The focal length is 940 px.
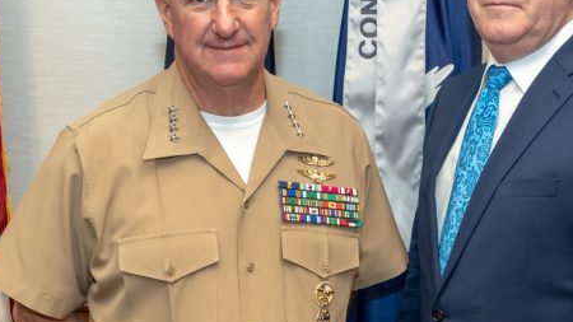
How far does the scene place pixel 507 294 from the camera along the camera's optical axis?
4.75 ft

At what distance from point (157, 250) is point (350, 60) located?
0.71 meters

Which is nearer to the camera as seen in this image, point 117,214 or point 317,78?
point 117,214

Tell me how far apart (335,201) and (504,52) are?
1.24ft

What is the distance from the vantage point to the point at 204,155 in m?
1.56

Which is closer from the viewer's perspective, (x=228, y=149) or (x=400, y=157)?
(x=228, y=149)

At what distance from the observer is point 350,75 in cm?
204

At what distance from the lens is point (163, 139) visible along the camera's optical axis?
1.56m

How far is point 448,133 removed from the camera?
1648 mm

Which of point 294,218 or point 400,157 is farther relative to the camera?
point 400,157

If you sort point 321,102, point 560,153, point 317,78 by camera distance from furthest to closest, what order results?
1. point 317,78
2. point 321,102
3. point 560,153

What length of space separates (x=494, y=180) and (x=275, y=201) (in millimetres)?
367

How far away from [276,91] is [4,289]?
571 millimetres

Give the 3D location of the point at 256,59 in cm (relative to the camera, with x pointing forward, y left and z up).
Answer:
(153, 5, 16)

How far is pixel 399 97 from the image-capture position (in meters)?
2.01

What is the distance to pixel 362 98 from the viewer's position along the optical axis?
2.03 metres

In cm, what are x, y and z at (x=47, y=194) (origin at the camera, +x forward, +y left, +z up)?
(156, 39, -5)

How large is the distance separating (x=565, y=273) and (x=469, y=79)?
442 mm

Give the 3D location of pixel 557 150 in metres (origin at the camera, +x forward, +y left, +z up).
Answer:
(1.41, -0.41, 0.02)

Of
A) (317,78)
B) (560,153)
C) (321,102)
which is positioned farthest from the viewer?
(317,78)

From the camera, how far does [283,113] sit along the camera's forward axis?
1659 mm

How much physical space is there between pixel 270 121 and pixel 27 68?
909mm

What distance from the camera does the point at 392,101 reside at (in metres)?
2.01
